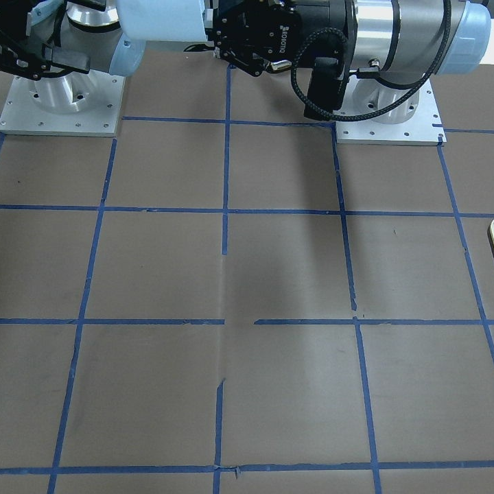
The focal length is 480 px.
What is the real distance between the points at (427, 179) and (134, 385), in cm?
72.9
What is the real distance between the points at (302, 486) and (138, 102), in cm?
87.5
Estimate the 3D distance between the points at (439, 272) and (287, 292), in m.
0.302
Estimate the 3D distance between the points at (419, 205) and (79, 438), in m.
0.769
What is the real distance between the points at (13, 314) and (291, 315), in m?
0.492
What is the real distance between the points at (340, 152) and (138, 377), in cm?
63.1
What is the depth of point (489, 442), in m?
0.767
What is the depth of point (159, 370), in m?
0.802
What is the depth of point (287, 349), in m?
0.831
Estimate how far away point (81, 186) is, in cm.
98.5
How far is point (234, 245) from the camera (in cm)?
93.2
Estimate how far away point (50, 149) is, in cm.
103.3
